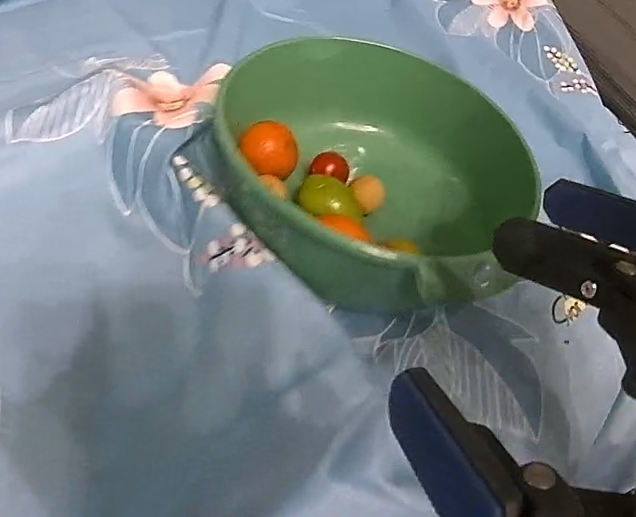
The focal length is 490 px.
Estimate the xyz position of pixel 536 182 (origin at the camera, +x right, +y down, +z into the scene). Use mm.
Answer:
(137, -44, 279)

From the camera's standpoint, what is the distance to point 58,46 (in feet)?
1.25

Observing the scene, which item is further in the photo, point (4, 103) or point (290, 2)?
point (290, 2)

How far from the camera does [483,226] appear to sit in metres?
0.33

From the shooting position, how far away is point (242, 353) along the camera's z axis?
24.3 cm

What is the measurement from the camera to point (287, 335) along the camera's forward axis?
239 mm

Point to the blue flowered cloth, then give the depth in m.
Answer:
(37,160), 0.287 m

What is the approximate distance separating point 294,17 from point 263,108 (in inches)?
9.84

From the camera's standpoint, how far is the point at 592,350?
0.998 feet

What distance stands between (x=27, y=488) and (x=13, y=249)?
0.15 metres

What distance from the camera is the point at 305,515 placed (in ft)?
0.68

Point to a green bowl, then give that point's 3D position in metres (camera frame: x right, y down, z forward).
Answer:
[437,97], at (0.096, -0.119, 0.353)

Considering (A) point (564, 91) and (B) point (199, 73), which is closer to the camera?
(B) point (199, 73)

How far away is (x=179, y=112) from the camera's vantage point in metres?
0.32

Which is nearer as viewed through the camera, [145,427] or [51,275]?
[145,427]

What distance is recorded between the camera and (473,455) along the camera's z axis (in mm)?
83

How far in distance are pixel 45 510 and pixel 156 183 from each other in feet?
0.65

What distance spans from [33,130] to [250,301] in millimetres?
196

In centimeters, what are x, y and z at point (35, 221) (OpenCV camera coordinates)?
(-17.5, -2.3, 26.8)
